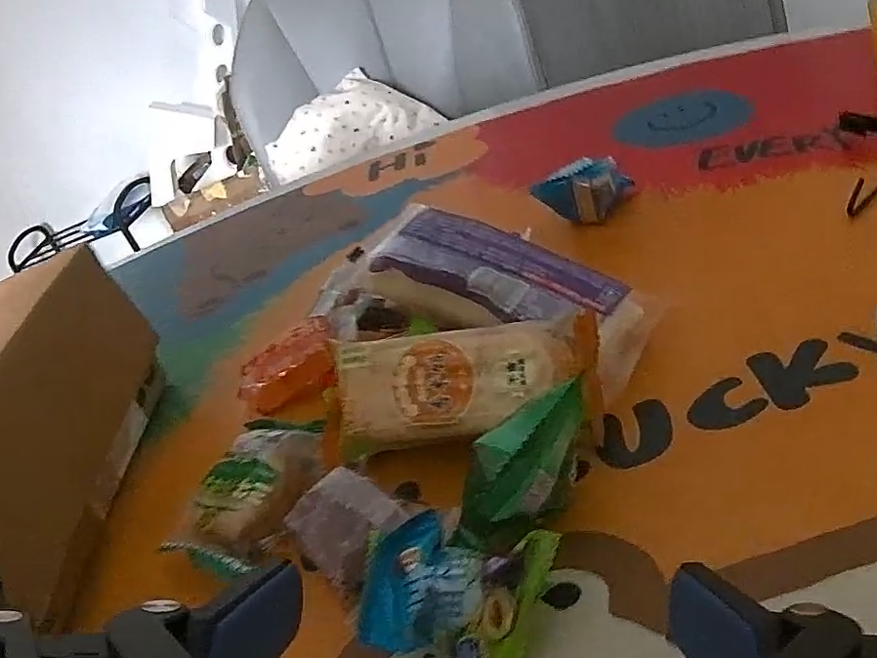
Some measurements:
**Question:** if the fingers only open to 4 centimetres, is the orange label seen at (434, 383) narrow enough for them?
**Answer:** yes

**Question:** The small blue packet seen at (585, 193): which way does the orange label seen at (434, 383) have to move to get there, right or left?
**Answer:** right

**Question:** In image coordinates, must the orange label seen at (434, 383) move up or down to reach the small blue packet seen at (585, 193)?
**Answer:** up

